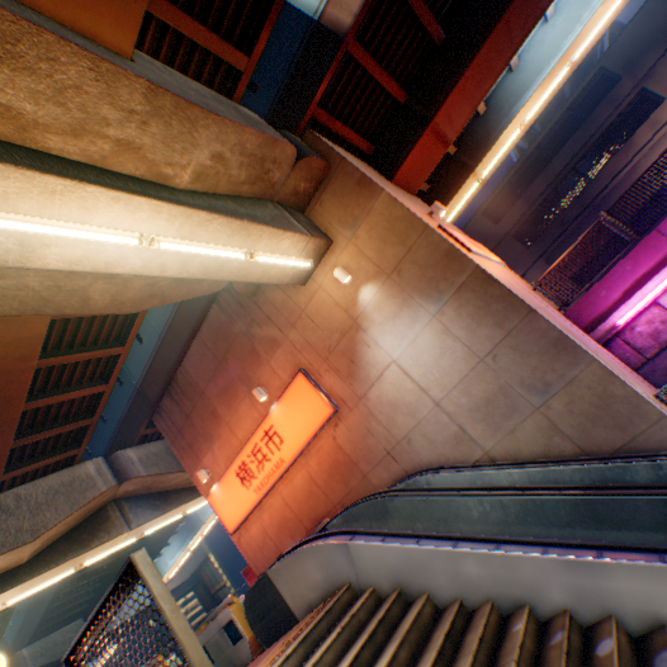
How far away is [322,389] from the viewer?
11.5 m

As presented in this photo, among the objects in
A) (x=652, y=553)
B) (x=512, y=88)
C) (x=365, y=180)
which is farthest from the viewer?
(x=512, y=88)

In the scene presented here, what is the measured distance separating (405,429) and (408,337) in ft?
7.69

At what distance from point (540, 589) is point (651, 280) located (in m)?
9.46

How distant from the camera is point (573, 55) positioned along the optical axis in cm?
1651

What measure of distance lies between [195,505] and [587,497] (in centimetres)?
1777

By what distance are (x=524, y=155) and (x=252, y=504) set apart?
3086 cm

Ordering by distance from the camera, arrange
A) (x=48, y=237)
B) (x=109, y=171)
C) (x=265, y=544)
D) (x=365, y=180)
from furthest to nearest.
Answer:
(x=265, y=544) → (x=365, y=180) → (x=109, y=171) → (x=48, y=237)

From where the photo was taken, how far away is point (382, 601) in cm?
575

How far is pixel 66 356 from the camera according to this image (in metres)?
11.2

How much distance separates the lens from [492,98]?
56.5 ft

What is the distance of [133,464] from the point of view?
16451 mm

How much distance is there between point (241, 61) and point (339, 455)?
32.6 ft

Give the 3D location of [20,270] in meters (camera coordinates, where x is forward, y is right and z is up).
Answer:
(6.45, -5.04, 1.00)

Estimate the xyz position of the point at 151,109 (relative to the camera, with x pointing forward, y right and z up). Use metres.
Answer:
(6.23, -2.75, 3.34)

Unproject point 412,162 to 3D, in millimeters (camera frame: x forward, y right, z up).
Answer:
(13969, 2605, 5623)

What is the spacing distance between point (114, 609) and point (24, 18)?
6.12 metres

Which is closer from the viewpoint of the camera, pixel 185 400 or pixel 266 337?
pixel 266 337

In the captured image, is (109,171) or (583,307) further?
(583,307)

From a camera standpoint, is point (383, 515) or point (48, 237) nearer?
point (48, 237)

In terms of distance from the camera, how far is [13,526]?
1240 centimetres

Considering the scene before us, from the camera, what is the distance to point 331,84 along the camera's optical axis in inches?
459

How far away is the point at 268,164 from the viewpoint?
9.38 metres
